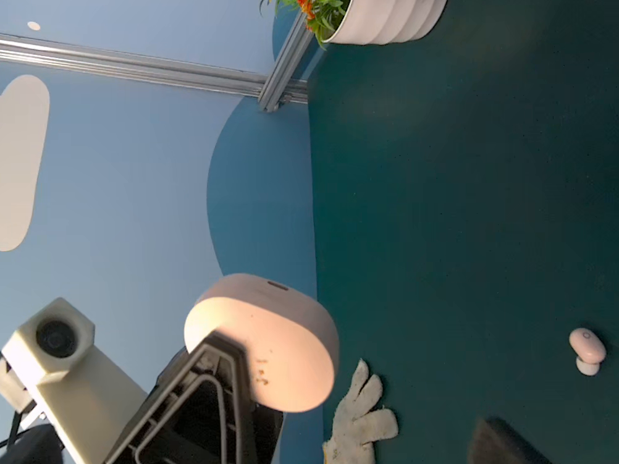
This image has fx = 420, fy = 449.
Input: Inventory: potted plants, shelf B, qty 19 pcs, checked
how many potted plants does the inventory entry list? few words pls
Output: 19 pcs
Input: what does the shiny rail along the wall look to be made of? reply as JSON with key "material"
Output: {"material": "metal"}
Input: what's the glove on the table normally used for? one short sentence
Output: It is worn to protect the hand while working.
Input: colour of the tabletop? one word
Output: Green
Input: How far left or right of the fingertips is the blurry pink case located at x=275, y=316, in cm? Answer in JSON. Use signs: + is right.
Output: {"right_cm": 0.9}
